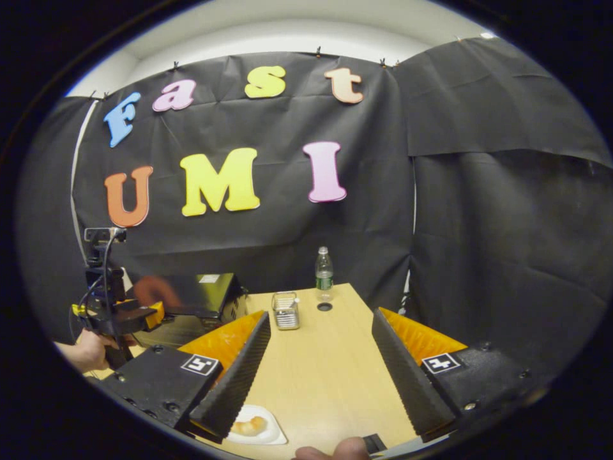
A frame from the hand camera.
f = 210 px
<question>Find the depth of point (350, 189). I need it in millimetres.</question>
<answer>903 mm, roughly.</answer>
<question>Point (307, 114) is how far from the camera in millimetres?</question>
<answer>Looks like 821 mm.</answer>
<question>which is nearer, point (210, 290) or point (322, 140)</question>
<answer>Closer: point (210, 290)</answer>
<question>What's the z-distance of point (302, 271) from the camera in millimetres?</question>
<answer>Roughly 909 mm.</answer>
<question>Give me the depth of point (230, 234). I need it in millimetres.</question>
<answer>Around 843 mm.</answer>
